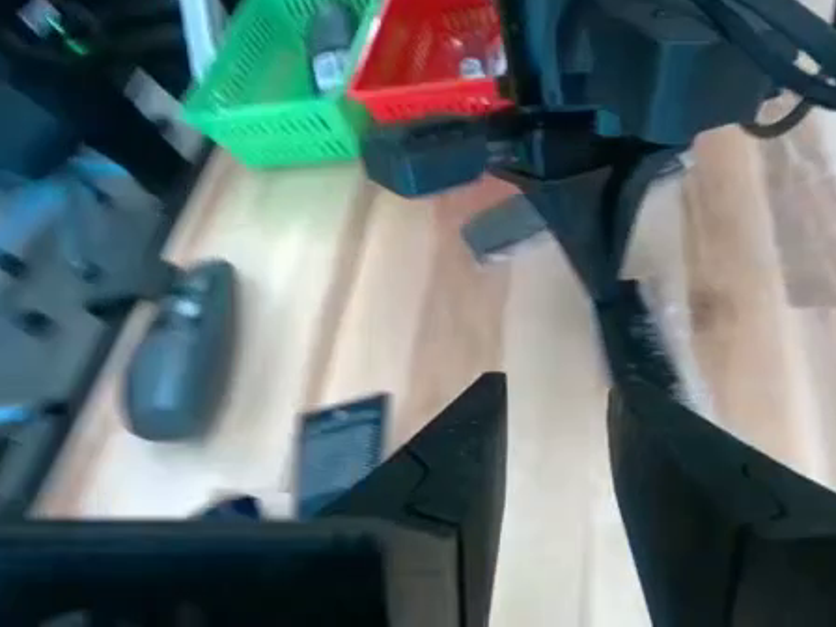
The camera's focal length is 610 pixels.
Query: I want to touch the green plastic basket located at (306, 122). How should I move, in my own frame, in inches? Use signs: + is left and up and forward.
Result: [+5.0, +0.9, +11.0]
Query: I want to touch the red plastic basket located at (418, 13). How should I move, in my own frame, in inches? Positive means left and up and forward.
Result: [+2.7, +3.5, +14.8]
